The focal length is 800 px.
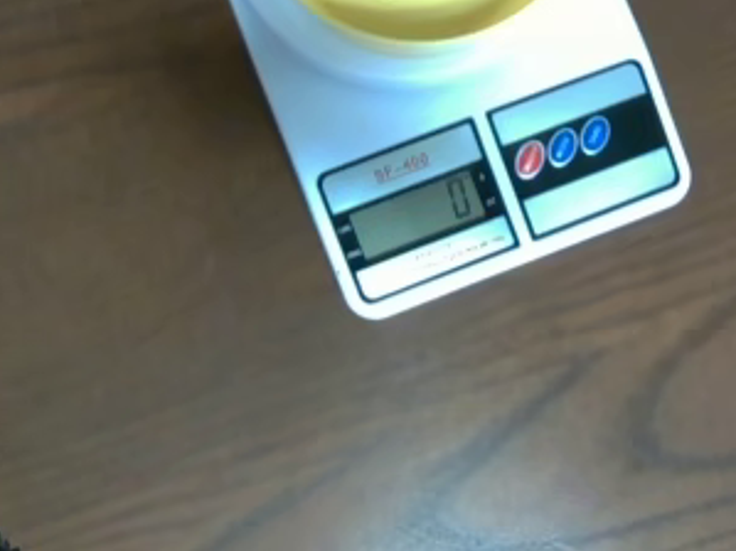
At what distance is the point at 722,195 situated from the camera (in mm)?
340

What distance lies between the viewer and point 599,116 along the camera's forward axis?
0.324 metres

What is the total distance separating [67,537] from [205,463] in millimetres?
62

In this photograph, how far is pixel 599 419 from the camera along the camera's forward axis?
329 millimetres

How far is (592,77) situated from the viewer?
1.063 ft

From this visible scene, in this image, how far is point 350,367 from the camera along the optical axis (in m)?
0.332

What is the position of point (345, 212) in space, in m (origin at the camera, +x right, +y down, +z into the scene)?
(-0.008, -0.025, 0.319)

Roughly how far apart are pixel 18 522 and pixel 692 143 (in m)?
0.323

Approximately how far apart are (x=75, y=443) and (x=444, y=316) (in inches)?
6.30

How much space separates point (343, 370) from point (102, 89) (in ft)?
0.515

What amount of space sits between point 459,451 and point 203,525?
10.8 cm

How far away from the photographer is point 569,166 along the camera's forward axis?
32.3 centimetres

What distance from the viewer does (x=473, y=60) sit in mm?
283

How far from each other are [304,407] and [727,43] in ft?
0.797

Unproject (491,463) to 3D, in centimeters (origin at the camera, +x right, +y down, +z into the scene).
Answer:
(5.1, 7.8, 32.7)

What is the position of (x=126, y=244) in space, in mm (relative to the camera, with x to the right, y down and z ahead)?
(-100, -13, 338)

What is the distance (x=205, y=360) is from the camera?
33.2 centimetres

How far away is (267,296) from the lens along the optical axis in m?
0.335
